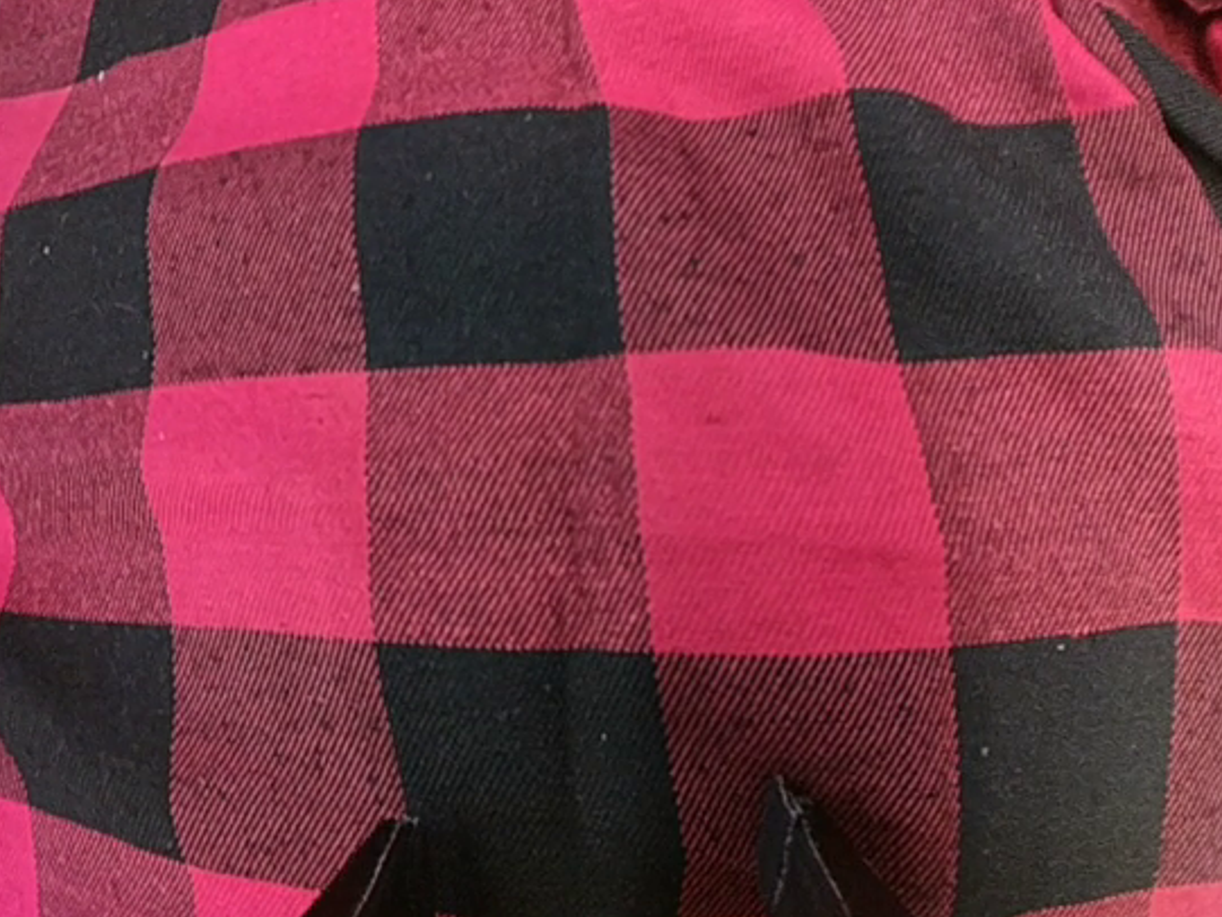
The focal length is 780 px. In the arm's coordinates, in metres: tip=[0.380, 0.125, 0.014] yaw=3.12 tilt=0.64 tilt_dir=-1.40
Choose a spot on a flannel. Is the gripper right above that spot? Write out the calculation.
Flannel: pixel (534, 389)
Where the gripper would land: (591, 855)
Error right in the image ~ -0.005 m
Error up in the image ~ 0.062 m
Image right, in the arm's axes = (cos(yaw), sin(yaw)) = (cos(3.12), sin(3.12)) = (-1.000, 0.022)
Image up, in the arm's axes = (-sin(yaw), cos(yaw)) = (-0.022, -1.000)
Move = error right * image right + error up * image up = -0.005 * (-1.000, 0.022) + 0.062 * (-0.022, -1.000) = (0.004, -0.062) m
Goal = tip + move = (0.380, 0.125) + (0.004, -0.062) = (0.384, 0.063) m
Length of the move = sqrt(0.004**2 + (-0.062)**2) = 0.062 m
Lined up (within 0.02 m)? 0.062 >= 0.02, so no
